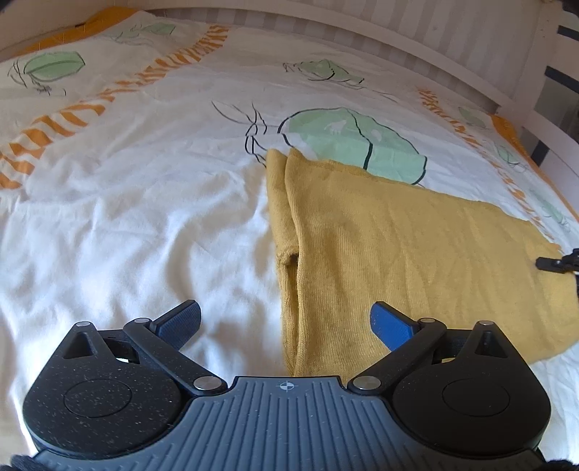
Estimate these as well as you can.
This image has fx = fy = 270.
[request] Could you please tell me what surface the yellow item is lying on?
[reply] It is lying on a bed covered with a white sheet that has a leaf pattern and orange stripes.
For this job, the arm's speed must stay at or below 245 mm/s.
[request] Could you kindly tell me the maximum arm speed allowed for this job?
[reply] 245 mm/s
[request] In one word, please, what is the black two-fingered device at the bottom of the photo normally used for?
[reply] Gripping
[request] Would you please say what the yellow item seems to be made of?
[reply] It seems to be made of soft fabric.
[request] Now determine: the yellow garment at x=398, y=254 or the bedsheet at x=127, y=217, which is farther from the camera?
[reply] yellow garment
